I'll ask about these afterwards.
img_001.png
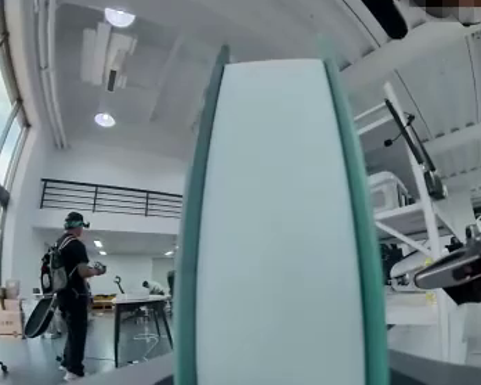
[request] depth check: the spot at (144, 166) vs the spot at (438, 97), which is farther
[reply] spot at (144, 166)
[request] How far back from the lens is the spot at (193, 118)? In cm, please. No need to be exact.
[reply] 627
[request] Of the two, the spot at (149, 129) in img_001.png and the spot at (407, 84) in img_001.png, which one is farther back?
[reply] spot at (149, 129) in img_001.png
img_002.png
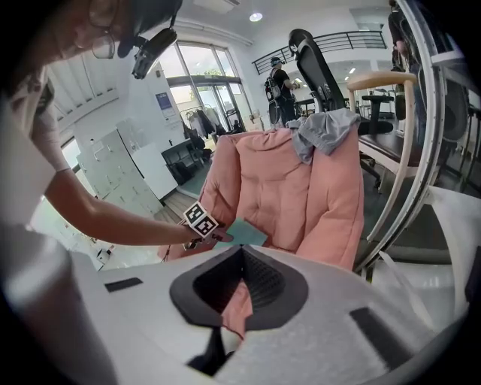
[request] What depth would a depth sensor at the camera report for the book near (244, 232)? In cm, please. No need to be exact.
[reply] 49
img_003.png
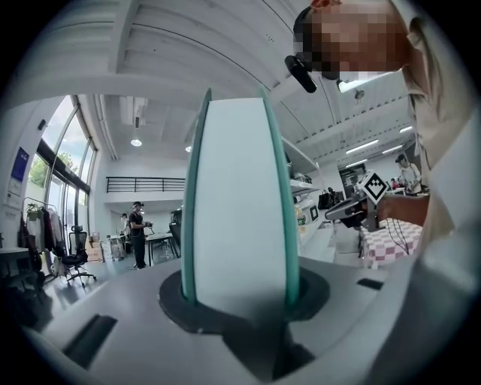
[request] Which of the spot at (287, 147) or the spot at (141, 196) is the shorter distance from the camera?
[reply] spot at (287, 147)
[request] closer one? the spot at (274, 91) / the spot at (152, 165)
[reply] spot at (274, 91)
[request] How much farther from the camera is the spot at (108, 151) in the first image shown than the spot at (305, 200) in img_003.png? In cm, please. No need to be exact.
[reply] 508
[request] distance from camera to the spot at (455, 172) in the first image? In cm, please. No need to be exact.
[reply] 316
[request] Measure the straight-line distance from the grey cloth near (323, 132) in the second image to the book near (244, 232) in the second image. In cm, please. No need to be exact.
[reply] 48
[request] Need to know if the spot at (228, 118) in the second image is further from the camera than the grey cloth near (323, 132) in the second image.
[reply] Yes.
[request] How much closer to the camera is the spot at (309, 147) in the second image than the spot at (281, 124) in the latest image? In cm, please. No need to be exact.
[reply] 182
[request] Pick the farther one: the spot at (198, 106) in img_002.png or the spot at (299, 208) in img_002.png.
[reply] spot at (198, 106) in img_002.png
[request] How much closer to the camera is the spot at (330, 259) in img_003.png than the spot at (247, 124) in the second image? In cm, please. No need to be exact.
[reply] 295
